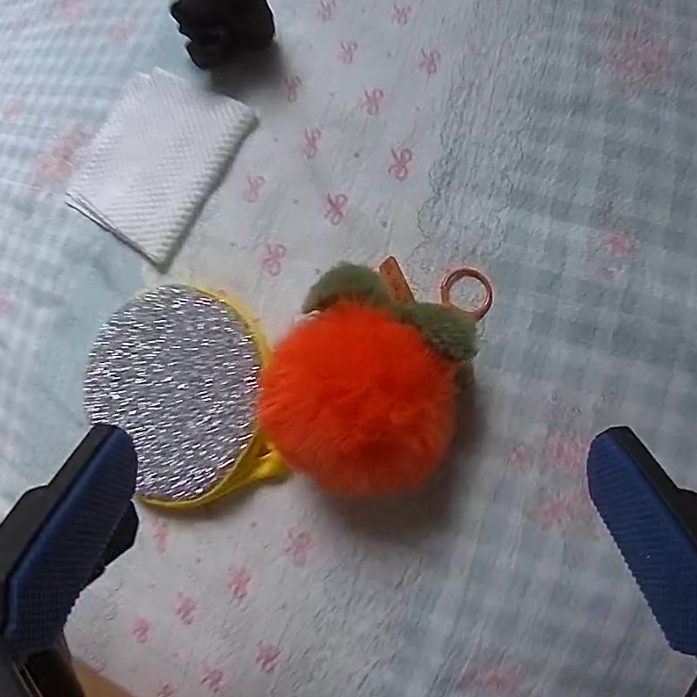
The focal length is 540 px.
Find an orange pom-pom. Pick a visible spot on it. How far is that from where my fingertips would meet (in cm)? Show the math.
Where the fingertips would meet: pixel (362, 427), depth ~ 12.9 cm
Orange pom-pom: pixel (357, 393), depth ~ 17.2 cm
Ahead = object depth - fingertip depth = 17.2 - 12.9 = 4.3 cm
Right of the fingertips ~ -0.1 cm
Down from the fingertips ~ 0.1 cm
Straight-line distance = sqrt(ahead**2 + right**2 + down**2) = sqrt(4.3**2 + (-0.1)**2 + 0.1**2) = 4.3 cm
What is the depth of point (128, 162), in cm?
29.8
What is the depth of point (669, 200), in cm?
21.4
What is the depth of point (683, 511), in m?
0.076
